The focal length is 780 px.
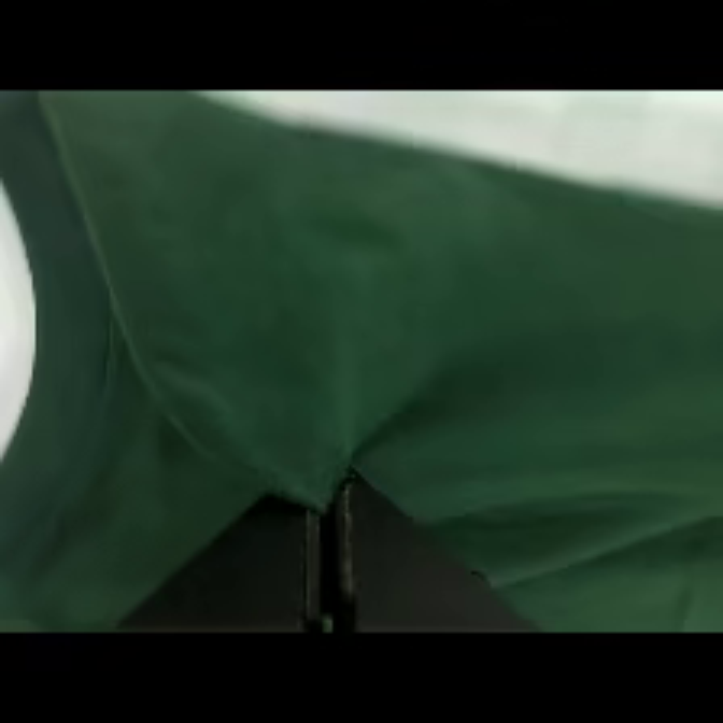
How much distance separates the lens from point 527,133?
281 millimetres

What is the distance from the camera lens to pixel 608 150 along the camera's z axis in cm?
29.1

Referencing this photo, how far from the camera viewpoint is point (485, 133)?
0.270m

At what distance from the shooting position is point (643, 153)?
11.69 inches

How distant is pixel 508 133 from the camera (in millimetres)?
279

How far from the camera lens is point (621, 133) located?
29.1cm

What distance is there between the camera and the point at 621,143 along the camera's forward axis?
29.2cm

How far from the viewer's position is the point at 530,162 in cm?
28.0

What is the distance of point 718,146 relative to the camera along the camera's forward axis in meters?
0.316

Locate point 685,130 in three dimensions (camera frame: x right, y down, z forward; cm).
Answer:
(13.6, -9.5, 30.1)
